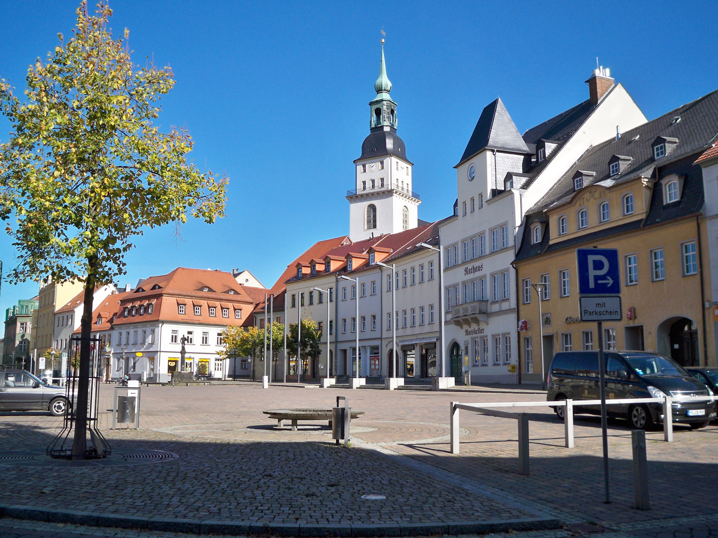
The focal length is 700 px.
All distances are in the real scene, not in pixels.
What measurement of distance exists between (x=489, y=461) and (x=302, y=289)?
68111 millimetres

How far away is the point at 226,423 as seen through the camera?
18938 mm

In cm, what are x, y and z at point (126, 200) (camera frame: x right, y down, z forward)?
(-387, -114, 1165)

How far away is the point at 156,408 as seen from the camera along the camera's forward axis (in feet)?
84.0

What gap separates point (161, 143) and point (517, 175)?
37.3m

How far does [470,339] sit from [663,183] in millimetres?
21270

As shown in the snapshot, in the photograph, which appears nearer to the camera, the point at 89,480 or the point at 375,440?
the point at 89,480

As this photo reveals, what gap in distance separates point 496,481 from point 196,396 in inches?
1136

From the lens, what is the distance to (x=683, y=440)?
548 inches

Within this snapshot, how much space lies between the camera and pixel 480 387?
4062cm

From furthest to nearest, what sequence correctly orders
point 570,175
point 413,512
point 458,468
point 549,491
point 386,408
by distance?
point 570,175
point 386,408
point 458,468
point 549,491
point 413,512

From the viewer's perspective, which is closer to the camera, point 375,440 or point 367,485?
point 367,485

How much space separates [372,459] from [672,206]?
25.8m

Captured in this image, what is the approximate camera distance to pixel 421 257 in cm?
5928

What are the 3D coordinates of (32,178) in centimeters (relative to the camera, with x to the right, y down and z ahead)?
(-484, -134, 1038)

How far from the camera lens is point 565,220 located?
1588 inches

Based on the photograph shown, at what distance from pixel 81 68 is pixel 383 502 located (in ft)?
27.2

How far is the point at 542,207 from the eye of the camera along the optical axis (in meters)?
43.5

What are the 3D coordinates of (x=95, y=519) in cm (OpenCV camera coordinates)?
(-261, 249, 695)

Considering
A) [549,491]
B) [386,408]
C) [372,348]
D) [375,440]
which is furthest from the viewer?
[372,348]

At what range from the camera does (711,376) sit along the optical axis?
18922 mm

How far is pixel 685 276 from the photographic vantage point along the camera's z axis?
31.0 m

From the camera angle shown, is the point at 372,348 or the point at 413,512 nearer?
the point at 413,512
